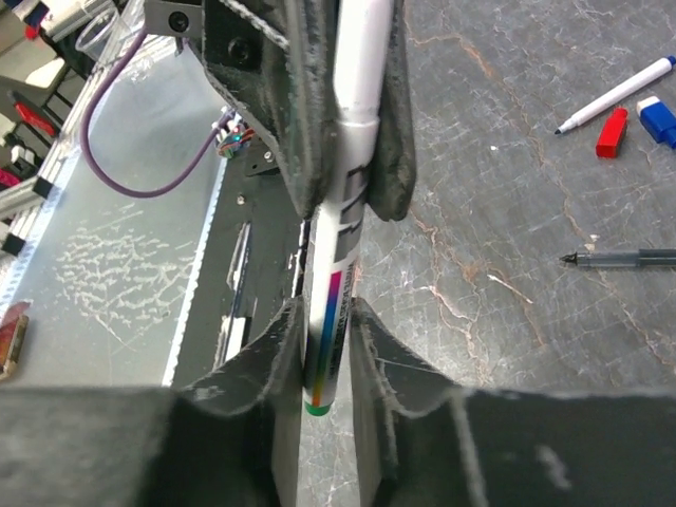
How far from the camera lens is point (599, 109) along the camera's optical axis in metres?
0.317

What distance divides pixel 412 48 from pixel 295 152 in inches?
16.51

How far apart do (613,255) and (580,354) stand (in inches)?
2.40

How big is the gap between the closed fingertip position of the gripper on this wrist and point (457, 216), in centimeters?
21.3

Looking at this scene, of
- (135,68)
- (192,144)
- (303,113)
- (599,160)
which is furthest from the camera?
(135,68)

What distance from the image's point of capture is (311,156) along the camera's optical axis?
8.5cm

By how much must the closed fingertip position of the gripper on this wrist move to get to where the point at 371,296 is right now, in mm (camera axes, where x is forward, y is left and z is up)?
(189, -28, -14)

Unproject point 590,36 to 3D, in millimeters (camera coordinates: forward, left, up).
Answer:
(358, -198, 170)

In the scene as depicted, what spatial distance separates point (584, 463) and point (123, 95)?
88.3 cm

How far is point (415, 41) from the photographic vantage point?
462 mm

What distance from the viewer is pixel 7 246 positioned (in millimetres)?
654

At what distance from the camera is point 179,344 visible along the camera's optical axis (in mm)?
407

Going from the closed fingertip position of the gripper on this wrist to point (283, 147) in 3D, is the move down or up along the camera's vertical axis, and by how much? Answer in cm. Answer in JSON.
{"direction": "up", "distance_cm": 4.1}

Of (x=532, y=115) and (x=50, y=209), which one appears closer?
(x=532, y=115)

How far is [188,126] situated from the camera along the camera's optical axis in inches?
23.68

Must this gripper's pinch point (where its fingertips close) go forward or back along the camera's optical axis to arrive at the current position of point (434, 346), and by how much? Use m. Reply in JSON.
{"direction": "forward", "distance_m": 0.146}

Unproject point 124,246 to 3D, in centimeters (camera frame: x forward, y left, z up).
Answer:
(53.3, 25.2, 0.8)

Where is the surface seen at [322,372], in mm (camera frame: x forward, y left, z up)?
(121, 4, -31)

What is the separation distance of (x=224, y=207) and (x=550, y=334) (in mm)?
332

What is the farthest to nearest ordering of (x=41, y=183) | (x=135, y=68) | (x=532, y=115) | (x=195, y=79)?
(x=135, y=68)
(x=41, y=183)
(x=195, y=79)
(x=532, y=115)

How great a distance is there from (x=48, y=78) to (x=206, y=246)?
2667mm

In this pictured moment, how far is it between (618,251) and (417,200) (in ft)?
0.476

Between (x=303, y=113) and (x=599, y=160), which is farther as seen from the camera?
(x=599, y=160)

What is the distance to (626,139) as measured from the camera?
0.302 metres

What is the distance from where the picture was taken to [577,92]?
1.111ft

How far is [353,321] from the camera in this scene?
120mm

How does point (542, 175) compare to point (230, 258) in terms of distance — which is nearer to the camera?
point (542, 175)
